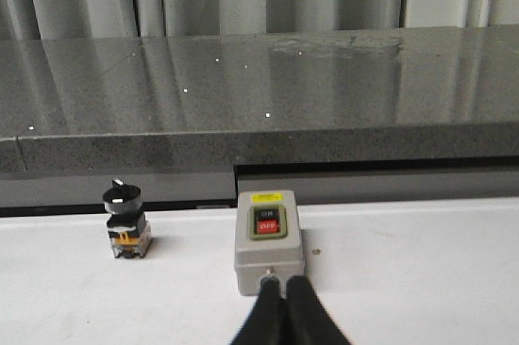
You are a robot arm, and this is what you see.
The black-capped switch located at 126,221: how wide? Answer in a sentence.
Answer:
I'd estimate 3.6 cm.
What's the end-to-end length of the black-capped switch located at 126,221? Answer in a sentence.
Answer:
I'd say 7.5 cm.
